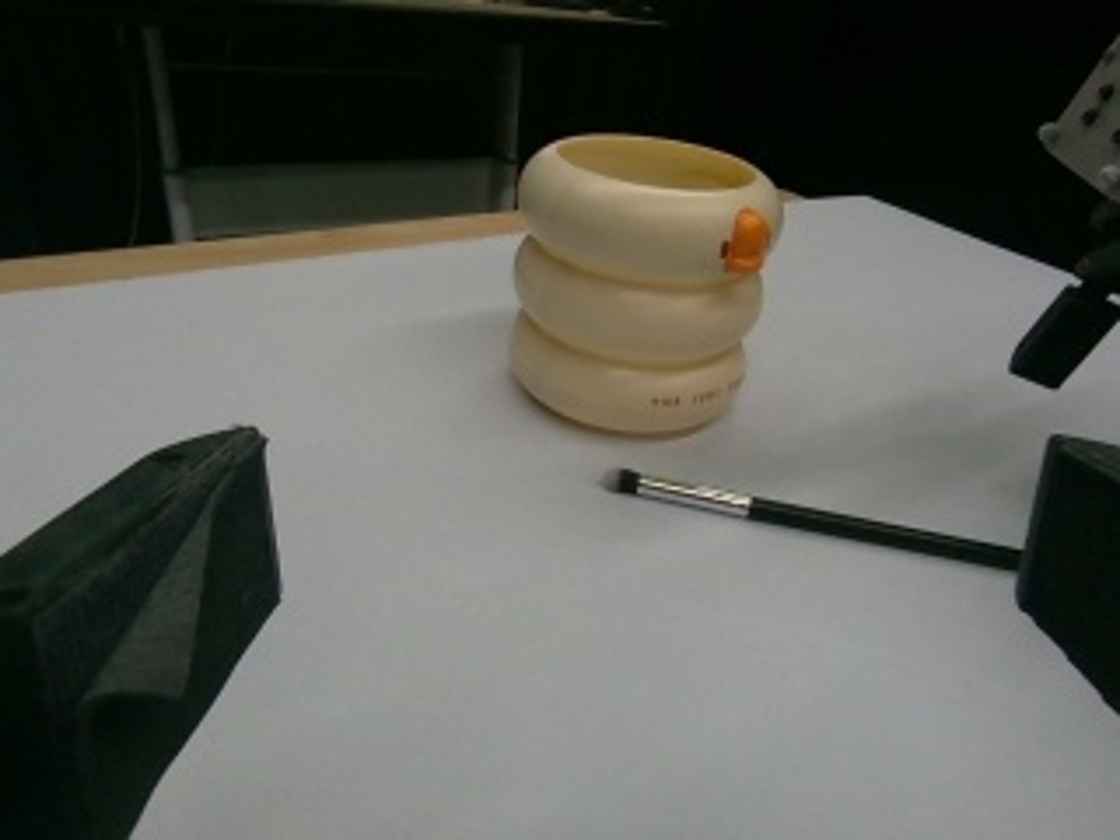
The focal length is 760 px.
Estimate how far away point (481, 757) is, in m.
0.184
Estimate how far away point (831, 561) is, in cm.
25.9
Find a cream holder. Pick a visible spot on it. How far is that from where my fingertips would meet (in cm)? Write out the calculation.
Where the fingertips would meet: at (635, 471), depth: about 11.4 cm
Cream holder: at (638, 292), depth: about 27.4 cm
Ahead = object depth - fingertip depth = 27.4 - 11.4 = 16.0 cm
Right of the fingertips: about 1.5 cm
Down from the fingertips: about -5.4 cm
Total distance = sqrt(ahead^2 + right^2 + down^2) = sqrt(16.0^2 + 1.5^2 + (-5.4)^2) = 17.0 cm
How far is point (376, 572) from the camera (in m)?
0.232
